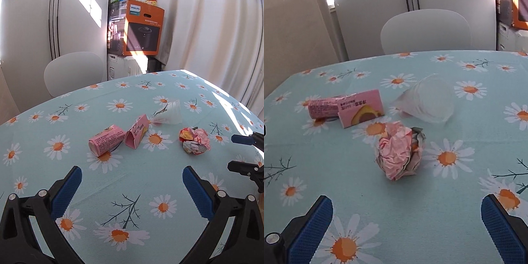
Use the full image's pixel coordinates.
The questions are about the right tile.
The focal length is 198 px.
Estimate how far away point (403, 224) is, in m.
0.157
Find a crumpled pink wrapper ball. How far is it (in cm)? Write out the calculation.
Location: (398, 154)
Edges: (394, 180), (403, 125)
Size in the image = √((403 − 394)² + (180 − 125)²) = 56 px
Physical size ≈ 5.0 cm
Depth = focal length × physical size / size in the image = 198 × 5.0 / 56 = 17.7 cm
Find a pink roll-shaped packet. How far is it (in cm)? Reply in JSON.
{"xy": [322, 106], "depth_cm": 27.5}
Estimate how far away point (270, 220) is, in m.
0.172
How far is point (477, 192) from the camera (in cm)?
16.6
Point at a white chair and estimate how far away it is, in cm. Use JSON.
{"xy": [426, 29], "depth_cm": 73.6}
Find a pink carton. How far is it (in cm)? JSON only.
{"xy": [361, 113], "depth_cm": 26.3}
